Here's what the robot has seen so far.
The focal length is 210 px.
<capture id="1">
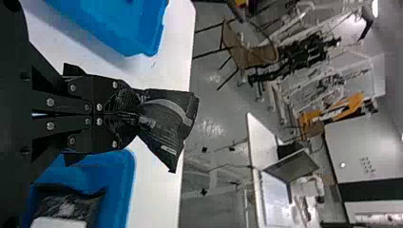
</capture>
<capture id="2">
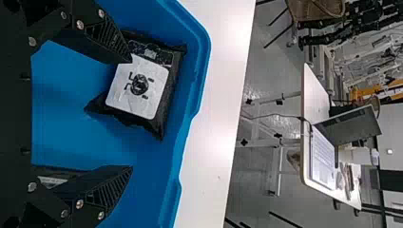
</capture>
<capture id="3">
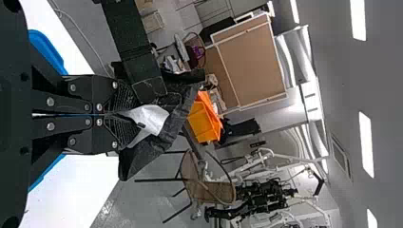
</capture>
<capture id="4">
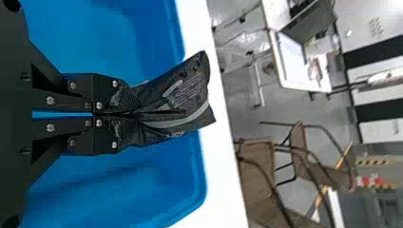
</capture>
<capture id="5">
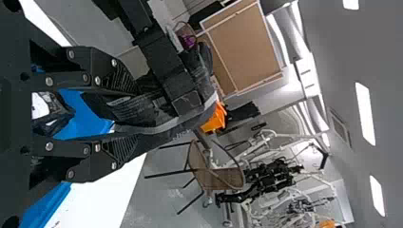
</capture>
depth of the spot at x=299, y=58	421.3 centimeters
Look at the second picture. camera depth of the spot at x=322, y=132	100.5 centimeters
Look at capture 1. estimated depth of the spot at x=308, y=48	281.0 centimeters
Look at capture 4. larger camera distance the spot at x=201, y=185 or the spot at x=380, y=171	The spot at x=380, y=171
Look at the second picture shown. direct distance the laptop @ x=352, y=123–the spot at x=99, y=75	105.0 centimeters
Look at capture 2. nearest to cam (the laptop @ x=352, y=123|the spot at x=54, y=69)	The spot at x=54, y=69
